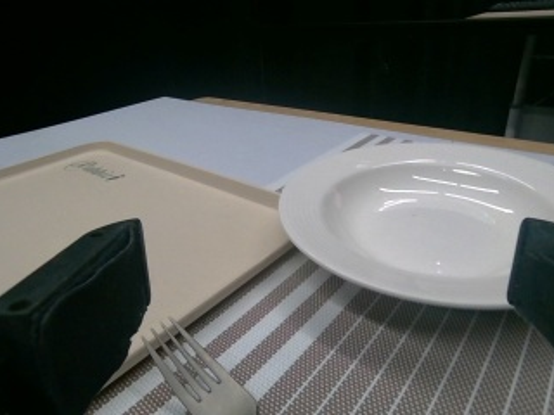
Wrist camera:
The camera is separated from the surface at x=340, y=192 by 12 inches.
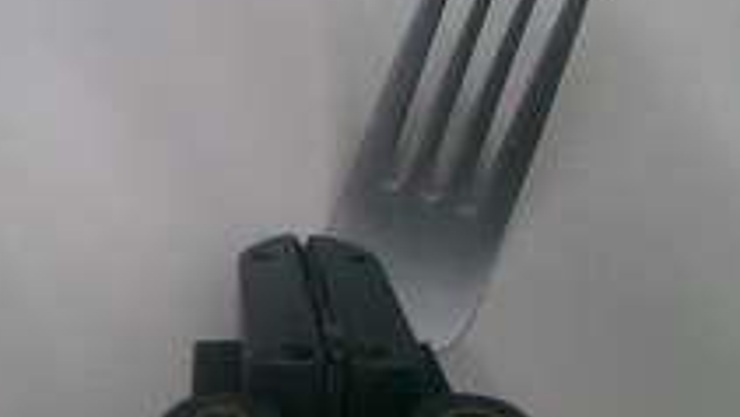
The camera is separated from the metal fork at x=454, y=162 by 5 inches.
